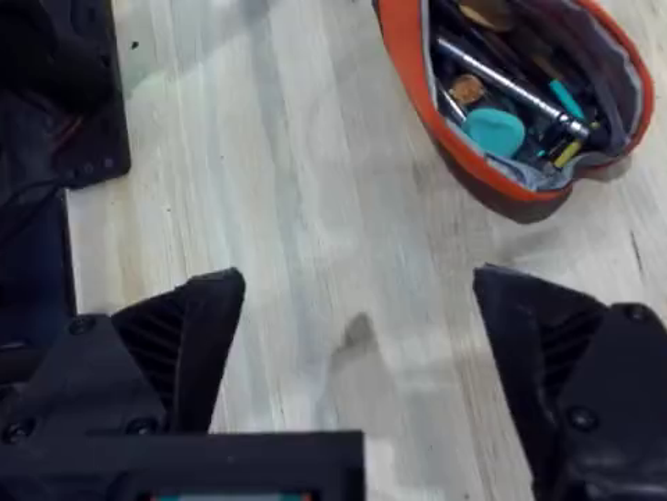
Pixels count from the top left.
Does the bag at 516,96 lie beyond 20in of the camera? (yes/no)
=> No.
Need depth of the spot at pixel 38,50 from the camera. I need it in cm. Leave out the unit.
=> 39.7
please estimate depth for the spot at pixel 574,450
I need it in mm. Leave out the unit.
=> 96
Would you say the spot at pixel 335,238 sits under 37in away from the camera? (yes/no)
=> Yes.
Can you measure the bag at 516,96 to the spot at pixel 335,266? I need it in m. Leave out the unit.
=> 0.178
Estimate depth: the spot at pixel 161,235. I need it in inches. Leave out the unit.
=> 17.4
